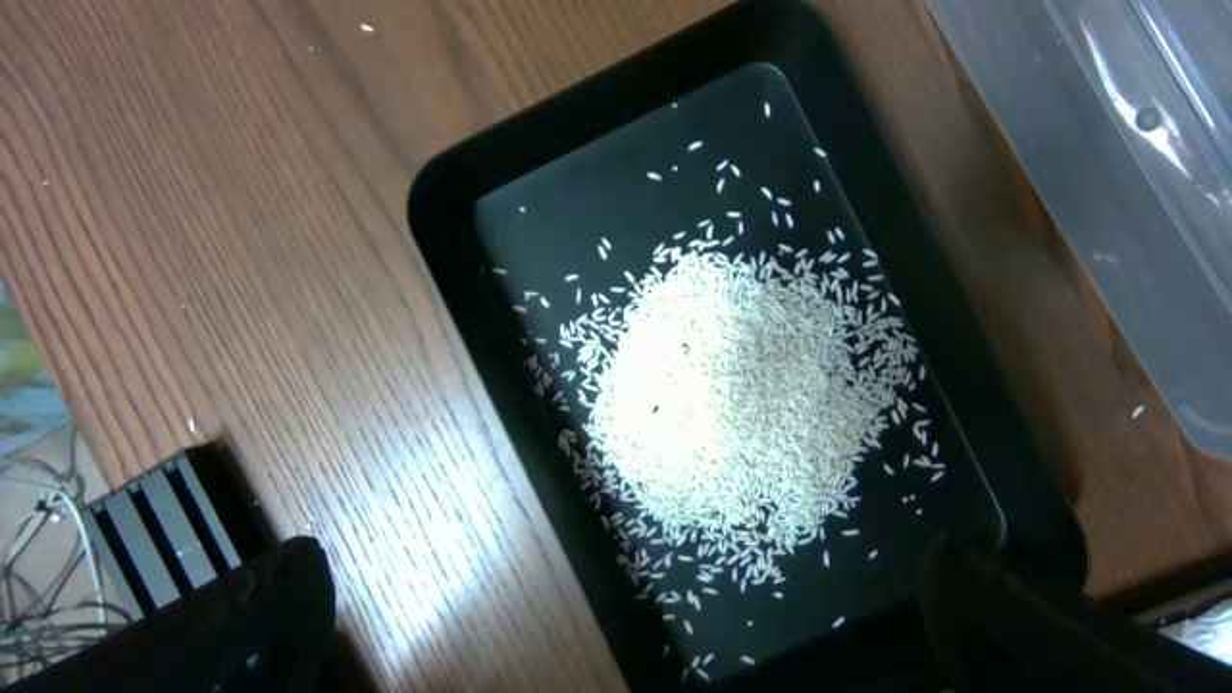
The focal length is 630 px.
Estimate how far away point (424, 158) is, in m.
0.29
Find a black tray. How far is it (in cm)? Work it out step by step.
Location: (536, 189)
Opposite edges: (536, 487), (955, 279)
Size in pixels = √((955 − 536)² + (487 − 279)²) = 468 px
Physical size ≈ 19.7 cm
Depth = focal length × physical size ÷ size in pixels = 630 × 19.7 ÷ 468 = 26.5 cm
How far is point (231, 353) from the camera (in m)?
0.30
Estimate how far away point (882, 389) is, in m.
0.28
